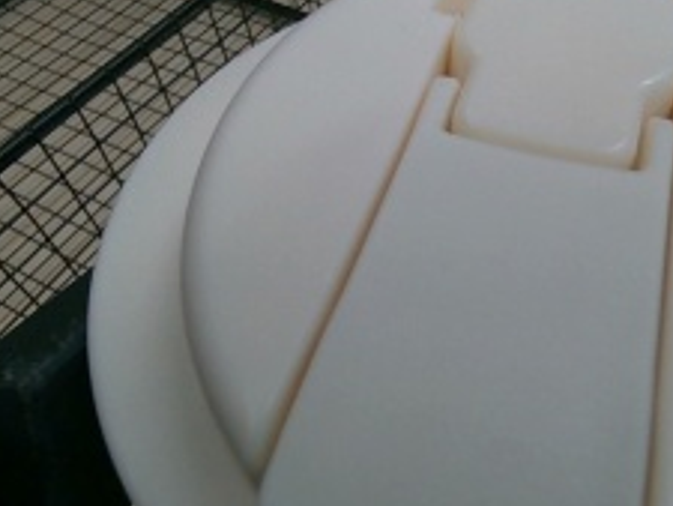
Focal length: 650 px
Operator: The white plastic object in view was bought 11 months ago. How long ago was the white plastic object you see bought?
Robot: It was bought 11 months ago.
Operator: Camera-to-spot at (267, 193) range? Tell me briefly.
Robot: Around 67 millimeters.
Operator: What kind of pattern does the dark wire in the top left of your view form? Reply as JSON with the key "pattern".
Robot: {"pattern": "grid"}
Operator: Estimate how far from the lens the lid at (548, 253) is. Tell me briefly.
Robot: The camera is 58 millimeters from the lid at (548, 253).
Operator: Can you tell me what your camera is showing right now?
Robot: It's a slightly blurry close-up of a rounded white plastic lid with a hinged-looking flap, beside a dark wire mesh.
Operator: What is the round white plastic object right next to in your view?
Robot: A dark wire mesh
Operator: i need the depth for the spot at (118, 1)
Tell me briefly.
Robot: Roughly 375 millimeters.
